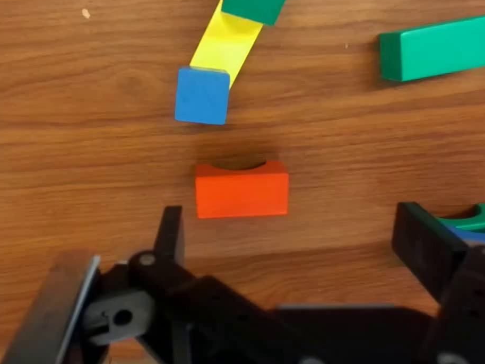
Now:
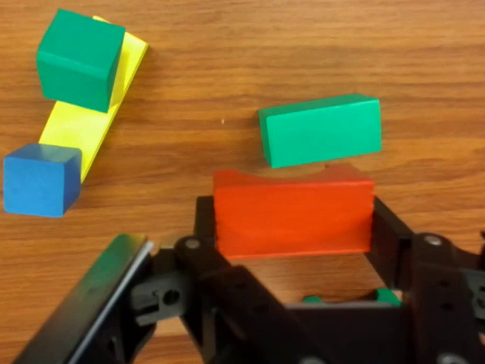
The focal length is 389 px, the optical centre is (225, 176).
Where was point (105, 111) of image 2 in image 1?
[272, 23]
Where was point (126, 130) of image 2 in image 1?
[259, 56]
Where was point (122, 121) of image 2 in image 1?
[257, 48]
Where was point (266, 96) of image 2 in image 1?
[386, 21]
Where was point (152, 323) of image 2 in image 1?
on the gripper
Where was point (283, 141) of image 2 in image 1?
[414, 54]
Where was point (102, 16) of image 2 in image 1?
out of view
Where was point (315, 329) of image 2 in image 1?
on the gripper
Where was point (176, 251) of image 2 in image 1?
on the gripper
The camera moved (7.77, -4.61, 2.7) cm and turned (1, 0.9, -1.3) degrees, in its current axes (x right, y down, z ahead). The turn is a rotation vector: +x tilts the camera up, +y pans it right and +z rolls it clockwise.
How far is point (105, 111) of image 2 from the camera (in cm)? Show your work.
In image 1: (272, 23)
Lens distortion: small
Corrected for the turn = (272, 23) rotated by (-1, -0.9, 1.3) degrees = (269, 32)
Disparity in x = 269 - 105 = 164 px
Pixels from centre = 269 - 225 = 44 px
Depth = (focal length * move right - pixels from centre * move ahead) / disparity = (389 * 7.77 - 44 * 2.7) / 164 = (3022.53 - 118.8) / 164 = 2903.73 / 164 = 17.7 cm
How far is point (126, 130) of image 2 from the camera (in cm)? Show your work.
In image 1: (259, 56)
Lens distortion: small
Corrected for the turn = (259, 56) rotated by (-1, -0.9, 1.3) degrees = (255, 64)
Disparity in x = 255 - 126 = 129 px
Pixels from centre = 255 - 225 = 30 px
Depth = (focal length * move right - pixels from centre * move ahead) / disparity = (389 * 7.77 - 30 * 2.7) / 129 = (3022.53 - 81) / 129 = 2941.53 / 129 = 22.8 cm
